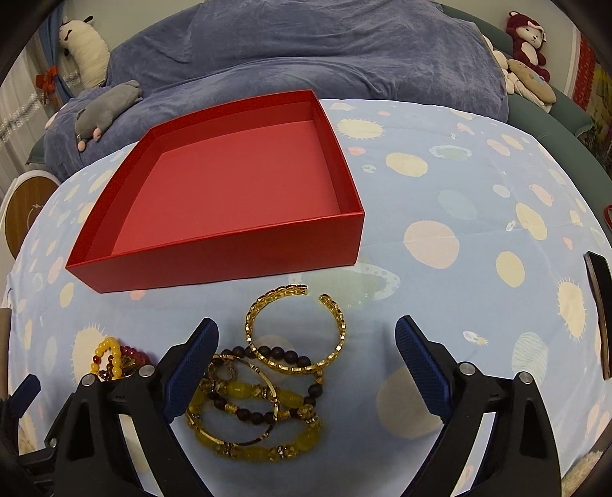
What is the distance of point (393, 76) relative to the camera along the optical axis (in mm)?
613

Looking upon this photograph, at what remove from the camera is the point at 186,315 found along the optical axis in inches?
5.82

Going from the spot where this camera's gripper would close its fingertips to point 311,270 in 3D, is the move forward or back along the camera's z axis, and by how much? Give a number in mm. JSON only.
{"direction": "forward", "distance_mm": 31}

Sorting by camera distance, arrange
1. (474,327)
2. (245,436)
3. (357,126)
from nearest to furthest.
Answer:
(245,436) < (474,327) < (357,126)

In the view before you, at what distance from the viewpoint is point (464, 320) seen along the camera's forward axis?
0.129 metres

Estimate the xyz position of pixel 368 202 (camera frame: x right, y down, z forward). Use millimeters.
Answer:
(52, -46, 193)

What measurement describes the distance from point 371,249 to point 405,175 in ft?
0.334

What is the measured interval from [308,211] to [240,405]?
150 mm

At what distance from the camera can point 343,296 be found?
14.8 centimetres

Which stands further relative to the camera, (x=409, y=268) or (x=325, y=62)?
(x=325, y=62)

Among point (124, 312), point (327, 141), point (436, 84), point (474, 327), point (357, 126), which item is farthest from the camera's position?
point (436, 84)

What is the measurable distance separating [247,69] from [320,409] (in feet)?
3.418

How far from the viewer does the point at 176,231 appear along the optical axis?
193 millimetres

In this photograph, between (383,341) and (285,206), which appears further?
(285,206)

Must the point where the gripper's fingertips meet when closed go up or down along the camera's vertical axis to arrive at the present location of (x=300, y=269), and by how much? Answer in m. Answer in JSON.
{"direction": "up", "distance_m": 0.029}

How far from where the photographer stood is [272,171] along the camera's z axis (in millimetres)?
227

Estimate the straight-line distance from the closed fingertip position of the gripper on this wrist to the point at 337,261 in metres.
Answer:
0.046

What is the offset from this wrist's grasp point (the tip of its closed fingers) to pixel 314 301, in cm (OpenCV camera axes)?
(0.3, -0.9, 1.9)

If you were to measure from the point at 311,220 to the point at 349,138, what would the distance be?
0.192m

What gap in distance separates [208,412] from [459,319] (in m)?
0.170

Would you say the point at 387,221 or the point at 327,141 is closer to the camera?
the point at 387,221

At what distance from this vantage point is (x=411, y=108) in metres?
0.318

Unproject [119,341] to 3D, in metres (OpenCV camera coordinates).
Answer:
(-0.149, 0.067, 0.136)

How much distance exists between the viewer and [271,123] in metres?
0.285

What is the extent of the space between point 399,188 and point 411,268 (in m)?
0.086

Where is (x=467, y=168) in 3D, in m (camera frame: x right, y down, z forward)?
(0.188, -0.104, 0.217)

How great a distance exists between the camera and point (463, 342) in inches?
4.78
